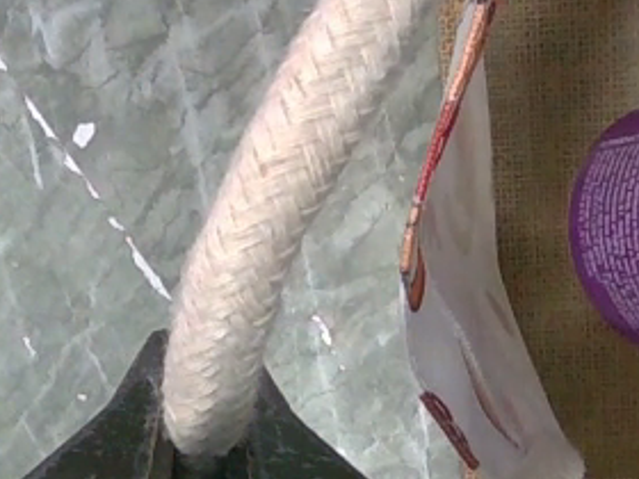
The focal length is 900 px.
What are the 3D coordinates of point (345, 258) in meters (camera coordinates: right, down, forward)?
(0.008, 0.006, 0.299)

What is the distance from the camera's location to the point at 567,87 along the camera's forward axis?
296 millimetres

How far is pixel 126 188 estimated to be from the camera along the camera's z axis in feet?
0.96

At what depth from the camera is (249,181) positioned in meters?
0.08

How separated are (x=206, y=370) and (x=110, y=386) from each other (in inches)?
8.70

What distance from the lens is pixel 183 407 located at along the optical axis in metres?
0.09

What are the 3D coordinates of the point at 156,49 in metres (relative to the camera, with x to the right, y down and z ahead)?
(-0.054, -0.062, 0.289)

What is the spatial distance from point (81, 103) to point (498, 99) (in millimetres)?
136

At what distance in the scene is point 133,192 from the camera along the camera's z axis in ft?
0.96

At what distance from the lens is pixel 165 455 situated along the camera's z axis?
10.0 cm

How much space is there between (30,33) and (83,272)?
0.266 ft

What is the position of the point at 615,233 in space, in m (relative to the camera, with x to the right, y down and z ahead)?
(0.067, -0.001, 0.213)

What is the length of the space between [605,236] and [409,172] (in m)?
0.09

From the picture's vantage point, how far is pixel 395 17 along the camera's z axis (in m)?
0.08

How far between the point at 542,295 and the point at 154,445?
21.9 centimetres

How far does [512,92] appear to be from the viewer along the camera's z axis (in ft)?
0.97

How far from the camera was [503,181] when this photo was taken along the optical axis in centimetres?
29.7
